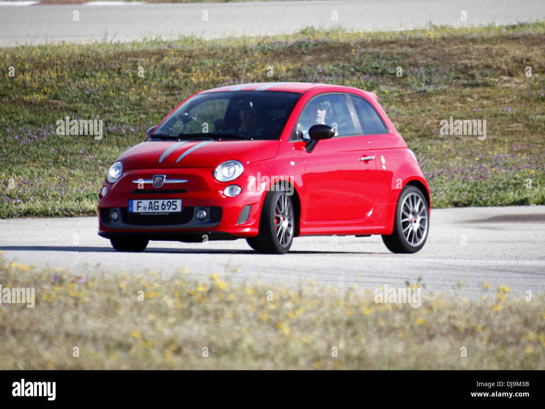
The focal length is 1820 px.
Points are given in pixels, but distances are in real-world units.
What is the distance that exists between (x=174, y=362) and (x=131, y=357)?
0.85 ft

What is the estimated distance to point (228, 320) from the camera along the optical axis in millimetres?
10187

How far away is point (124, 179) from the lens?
17.0m

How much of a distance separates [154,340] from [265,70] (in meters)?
60.2

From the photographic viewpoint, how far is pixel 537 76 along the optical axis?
71136mm

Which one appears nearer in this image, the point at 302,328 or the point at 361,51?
the point at 302,328

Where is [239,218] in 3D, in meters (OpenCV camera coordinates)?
(-0.30, 0.13, 16.44)

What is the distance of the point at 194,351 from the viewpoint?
8.76 metres

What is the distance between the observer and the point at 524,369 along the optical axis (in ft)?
27.7

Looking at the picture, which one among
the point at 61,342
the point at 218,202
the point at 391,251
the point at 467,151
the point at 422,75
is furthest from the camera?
the point at 422,75

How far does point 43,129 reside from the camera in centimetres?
5765

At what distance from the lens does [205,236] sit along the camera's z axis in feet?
54.4

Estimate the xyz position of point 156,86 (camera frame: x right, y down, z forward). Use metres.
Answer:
(-4.25, -4.33, 66.81)

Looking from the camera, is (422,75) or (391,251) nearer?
(391,251)

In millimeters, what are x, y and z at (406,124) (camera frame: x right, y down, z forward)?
(4522, -2704, 61505)

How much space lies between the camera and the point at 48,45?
74.1 m

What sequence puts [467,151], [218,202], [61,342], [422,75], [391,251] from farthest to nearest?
[422,75], [467,151], [391,251], [218,202], [61,342]

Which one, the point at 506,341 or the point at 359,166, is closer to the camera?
the point at 506,341

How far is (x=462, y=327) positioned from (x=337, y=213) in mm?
8241

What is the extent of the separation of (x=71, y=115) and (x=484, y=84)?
17.2m

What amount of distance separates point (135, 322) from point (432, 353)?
75.0 inches

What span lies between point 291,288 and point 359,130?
22.5 ft

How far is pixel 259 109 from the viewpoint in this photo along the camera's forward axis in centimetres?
1830
